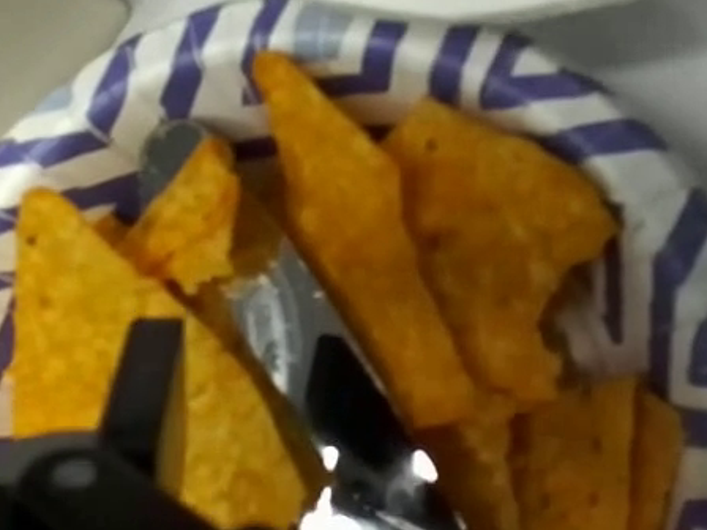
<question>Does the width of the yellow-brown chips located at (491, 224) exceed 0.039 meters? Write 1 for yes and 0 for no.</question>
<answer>0</answer>
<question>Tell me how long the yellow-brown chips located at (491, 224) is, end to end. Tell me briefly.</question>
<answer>It's about 0.042 meters long.</answer>
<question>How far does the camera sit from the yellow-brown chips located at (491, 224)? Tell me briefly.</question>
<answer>0.171 meters or so.</answer>
